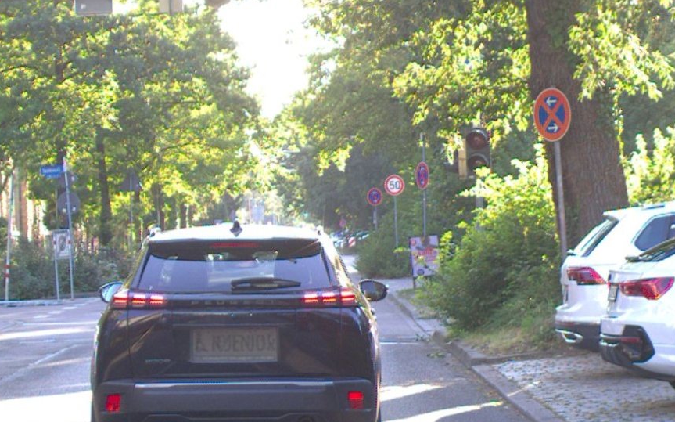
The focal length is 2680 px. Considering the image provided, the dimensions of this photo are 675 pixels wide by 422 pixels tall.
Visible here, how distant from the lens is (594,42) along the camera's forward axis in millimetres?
26134

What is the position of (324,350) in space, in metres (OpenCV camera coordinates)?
(-0.07, 0.79, 15.33)

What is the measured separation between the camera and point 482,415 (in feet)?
72.1

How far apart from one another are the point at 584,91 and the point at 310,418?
15.3m

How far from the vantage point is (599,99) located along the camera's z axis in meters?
30.6

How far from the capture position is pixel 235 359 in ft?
50.1

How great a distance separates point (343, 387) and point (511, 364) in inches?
555

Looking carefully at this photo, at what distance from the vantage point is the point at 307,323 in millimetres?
15363

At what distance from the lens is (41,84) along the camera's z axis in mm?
70815

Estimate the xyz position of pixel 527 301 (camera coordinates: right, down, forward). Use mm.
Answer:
(2507, 1175, 35329)

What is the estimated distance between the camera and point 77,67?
242ft

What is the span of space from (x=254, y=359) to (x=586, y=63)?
15.7 meters

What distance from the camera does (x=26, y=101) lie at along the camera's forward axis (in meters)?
74.6

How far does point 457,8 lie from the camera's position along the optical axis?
27.3m

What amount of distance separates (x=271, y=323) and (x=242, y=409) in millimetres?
514

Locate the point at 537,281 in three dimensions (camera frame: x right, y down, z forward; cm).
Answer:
(263, 91, 3509)
